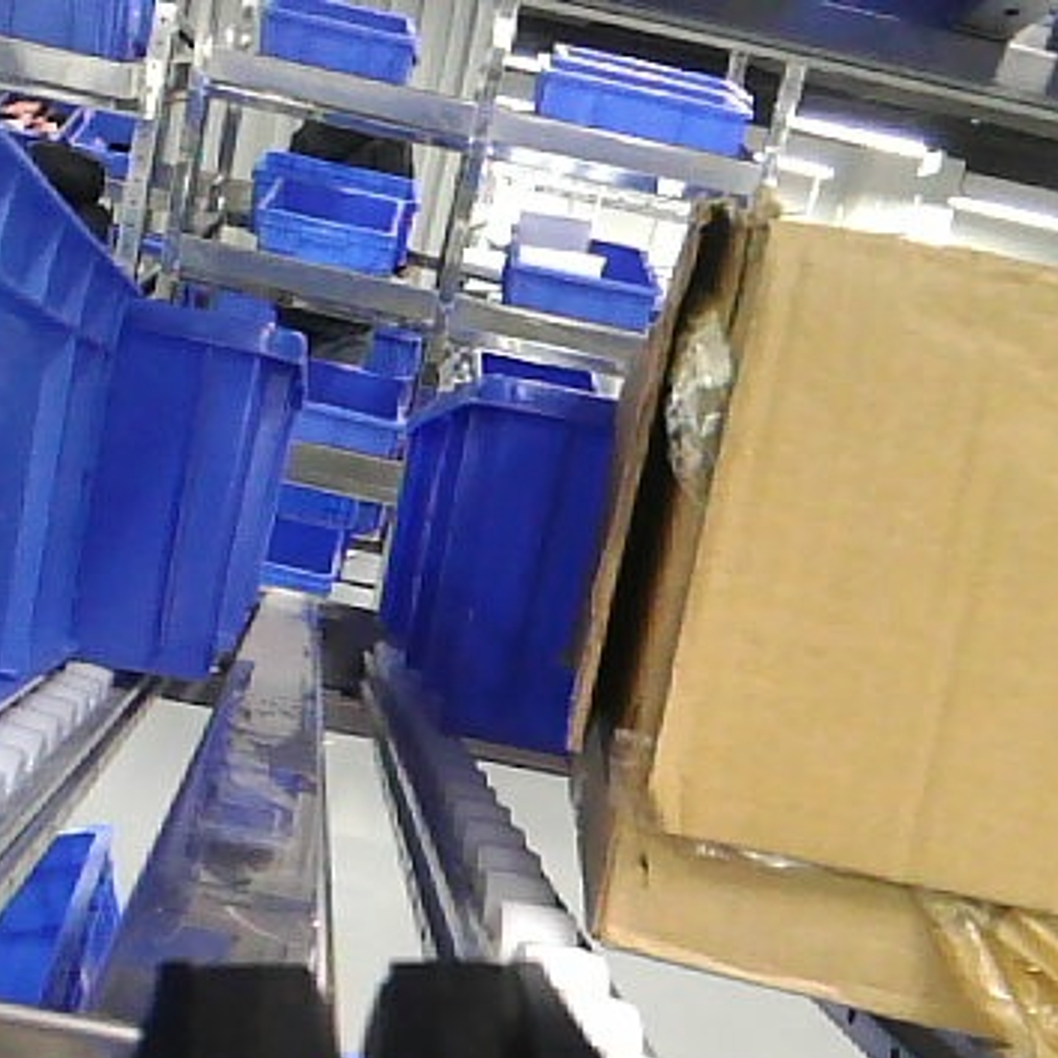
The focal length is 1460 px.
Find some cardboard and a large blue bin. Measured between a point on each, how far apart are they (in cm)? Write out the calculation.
Cardboard: pixel (963, 629), depth ≈ 37.6 cm
Large blue bin: pixel (506, 479), depth ≈ 70.4 cm
Offset in the image plane ≈ 11.7 cm
Depth offset = 70.4 - 37.6 = 32.8 cm
Total distance = sqrt(offset in the image plane^2 + depth offset^2) = sqrt(11.7^2 + 32.8^2) = 34.8 cm
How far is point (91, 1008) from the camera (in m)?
0.25
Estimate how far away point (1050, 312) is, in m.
0.37
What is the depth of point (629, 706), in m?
0.41
